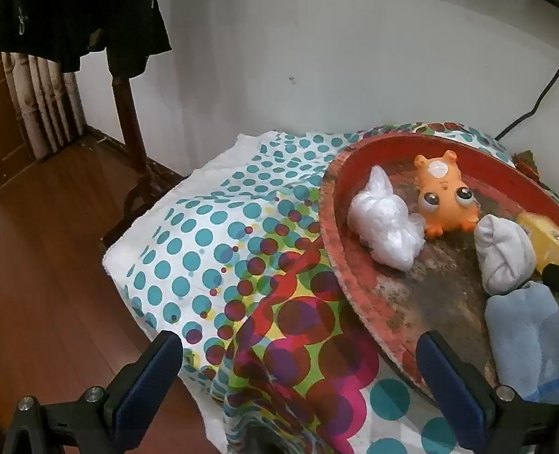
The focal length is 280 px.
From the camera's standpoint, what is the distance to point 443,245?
0.21m

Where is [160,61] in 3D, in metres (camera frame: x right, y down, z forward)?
(-0.447, -0.619, 0.854)

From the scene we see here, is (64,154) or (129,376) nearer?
(129,376)

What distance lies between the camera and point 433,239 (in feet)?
0.72

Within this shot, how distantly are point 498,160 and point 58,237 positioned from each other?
1.59 metres

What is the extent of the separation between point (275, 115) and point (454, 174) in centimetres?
55.1

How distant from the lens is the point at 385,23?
1.291 feet

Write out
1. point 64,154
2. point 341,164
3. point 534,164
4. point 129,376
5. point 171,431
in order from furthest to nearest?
point 64,154 → point 171,431 → point 534,164 → point 341,164 → point 129,376

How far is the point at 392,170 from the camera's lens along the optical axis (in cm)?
28.9

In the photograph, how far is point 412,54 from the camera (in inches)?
15.72

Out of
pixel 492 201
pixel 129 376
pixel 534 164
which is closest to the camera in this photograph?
pixel 129 376

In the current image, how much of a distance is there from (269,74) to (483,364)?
697 millimetres

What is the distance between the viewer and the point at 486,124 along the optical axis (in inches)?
14.78

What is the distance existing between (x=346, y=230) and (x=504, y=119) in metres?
0.41

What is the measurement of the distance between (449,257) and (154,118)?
1.23 meters

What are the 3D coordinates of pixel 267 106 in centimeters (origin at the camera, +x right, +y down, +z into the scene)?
(-3.4, -31.1, 68.6)

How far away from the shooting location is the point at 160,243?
372 millimetres

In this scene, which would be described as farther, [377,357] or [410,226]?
[410,226]

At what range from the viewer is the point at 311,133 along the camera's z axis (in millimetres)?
634

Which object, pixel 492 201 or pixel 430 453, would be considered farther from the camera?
pixel 492 201

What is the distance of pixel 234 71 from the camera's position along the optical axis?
68.5cm

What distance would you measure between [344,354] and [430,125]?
14.87 inches

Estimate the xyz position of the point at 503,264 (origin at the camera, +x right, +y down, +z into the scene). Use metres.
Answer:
(0.156, 0.023, 0.153)
